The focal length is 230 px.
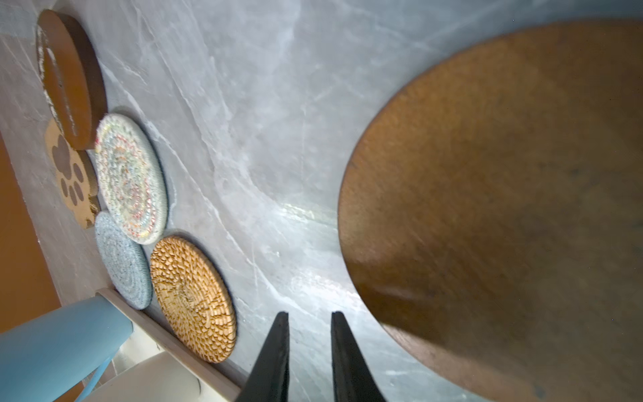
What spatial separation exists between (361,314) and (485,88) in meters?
0.10

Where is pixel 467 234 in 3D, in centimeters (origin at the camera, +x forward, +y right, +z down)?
(7.3, 4.9, 1.2)

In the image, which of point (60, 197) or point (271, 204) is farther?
point (60, 197)

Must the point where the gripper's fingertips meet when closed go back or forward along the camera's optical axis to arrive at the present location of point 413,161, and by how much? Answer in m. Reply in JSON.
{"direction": "back", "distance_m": 0.019}

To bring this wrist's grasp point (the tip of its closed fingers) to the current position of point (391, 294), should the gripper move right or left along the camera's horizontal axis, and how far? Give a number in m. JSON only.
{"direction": "right", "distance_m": 0.032}

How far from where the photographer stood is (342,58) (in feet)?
0.29

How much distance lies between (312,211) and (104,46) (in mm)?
211

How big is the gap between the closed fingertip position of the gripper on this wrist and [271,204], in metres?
0.06

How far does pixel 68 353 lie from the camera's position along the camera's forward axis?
9.14 inches

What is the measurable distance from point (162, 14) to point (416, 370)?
0.745ft

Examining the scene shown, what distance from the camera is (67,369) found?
0.23 meters

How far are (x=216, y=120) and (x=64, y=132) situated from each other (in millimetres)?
222

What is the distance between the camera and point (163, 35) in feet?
0.46

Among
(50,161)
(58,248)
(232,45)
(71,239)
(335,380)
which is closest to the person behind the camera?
(335,380)

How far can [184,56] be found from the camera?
0.441ft

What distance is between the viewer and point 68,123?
0.715 feet

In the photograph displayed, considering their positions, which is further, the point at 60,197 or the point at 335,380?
the point at 60,197

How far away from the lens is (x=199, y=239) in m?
0.17

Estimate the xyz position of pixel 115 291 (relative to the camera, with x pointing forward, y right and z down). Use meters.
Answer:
(0.291, -0.255, 0.117)

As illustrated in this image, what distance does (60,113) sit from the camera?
0.22 m

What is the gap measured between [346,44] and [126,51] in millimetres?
172

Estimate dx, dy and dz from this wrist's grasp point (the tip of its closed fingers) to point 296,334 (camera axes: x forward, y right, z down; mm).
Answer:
(44, -10, 30)

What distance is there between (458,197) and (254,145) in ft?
0.32

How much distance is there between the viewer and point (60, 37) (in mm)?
185

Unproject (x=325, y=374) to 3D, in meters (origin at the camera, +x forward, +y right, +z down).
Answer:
(0.133, 0.007, 0.099)

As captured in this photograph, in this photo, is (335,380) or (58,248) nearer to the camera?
(335,380)

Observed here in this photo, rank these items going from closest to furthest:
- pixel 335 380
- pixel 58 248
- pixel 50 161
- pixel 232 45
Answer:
pixel 335 380
pixel 232 45
pixel 50 161
pixel 58 248
